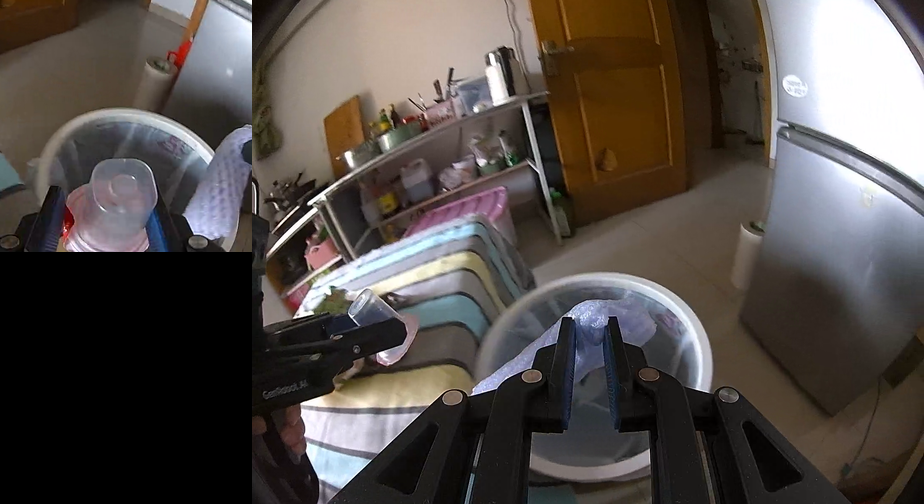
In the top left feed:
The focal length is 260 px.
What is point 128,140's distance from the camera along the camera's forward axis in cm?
38.2

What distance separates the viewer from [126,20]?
2048 millimetres

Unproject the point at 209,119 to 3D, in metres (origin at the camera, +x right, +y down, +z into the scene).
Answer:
(0.258, -0.019, 0.775)

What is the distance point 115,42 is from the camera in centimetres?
165.3

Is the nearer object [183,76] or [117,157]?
[117,157]

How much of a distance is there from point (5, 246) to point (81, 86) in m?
1.164

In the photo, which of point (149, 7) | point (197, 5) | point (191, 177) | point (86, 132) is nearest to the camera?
point (86, 132)

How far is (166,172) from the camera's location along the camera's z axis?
401 mm

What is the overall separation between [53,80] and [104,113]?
2.969 ft

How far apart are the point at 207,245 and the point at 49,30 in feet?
5.119

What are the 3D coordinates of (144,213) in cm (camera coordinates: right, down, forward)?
(0.8, 3.6, 10.2)

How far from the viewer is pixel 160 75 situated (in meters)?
0.954

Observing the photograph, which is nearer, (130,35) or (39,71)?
(39,71)

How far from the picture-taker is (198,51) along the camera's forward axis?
0.698 meters

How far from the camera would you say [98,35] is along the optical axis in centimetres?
167.7

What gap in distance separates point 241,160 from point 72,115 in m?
0.912

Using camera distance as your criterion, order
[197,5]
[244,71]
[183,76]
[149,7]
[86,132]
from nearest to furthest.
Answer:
1. [86,132]
2. [244,71]
3. [183,76]
4. [197,5]
5. [149,7]

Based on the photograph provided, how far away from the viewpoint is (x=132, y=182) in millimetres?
116

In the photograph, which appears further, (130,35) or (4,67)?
(130,35)

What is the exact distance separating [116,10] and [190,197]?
2146 mm

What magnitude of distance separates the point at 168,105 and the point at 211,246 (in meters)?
0.788

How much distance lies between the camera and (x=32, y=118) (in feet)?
3.157

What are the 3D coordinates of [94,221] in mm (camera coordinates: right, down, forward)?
(-14, 43, 110)
